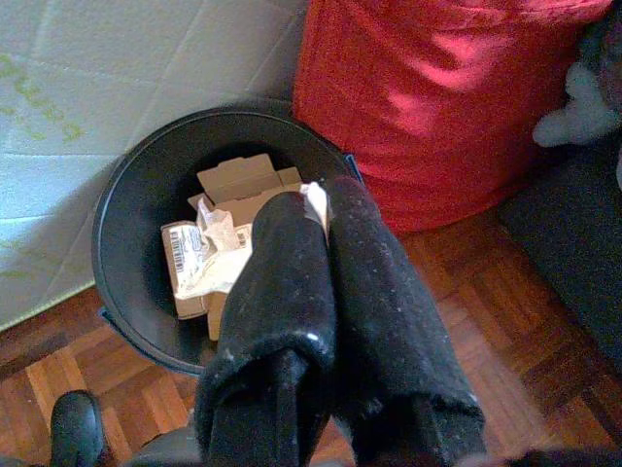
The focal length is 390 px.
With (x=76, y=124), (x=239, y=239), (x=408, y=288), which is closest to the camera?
(x=408, y=288)

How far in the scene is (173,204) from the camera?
530mm

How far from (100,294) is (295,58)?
32.4 centimetres

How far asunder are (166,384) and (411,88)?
1.886 feet

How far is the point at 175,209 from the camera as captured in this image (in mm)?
536

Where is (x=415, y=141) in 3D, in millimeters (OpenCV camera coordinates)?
(113, -94, 424)

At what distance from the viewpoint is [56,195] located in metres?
0.417

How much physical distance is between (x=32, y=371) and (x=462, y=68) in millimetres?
758

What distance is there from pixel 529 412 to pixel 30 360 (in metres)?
0.813

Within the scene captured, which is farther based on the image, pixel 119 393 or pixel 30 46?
pixel 119 393

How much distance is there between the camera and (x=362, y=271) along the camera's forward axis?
5.9 cm

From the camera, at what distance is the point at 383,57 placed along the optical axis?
0.301m

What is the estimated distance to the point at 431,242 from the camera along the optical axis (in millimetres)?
702

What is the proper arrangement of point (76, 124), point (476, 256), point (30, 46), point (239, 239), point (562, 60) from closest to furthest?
point (30, 46) < point (76, 124) < point (562, 60) < point (239, 239) < point (476, 256)

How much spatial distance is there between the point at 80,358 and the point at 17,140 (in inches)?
17.63

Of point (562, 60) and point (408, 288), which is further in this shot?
point (562, 60)

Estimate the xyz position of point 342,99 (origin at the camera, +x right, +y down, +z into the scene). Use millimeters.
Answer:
(29, -121, 368)

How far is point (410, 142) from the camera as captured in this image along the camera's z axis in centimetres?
42.4

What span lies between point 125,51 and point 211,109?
13.3 cm

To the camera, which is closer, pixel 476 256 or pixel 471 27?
pixel 471 27

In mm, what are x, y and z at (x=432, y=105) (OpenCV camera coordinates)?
(113, -115, 365)

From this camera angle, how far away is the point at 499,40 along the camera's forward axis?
0.306m

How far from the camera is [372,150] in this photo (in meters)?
0.432
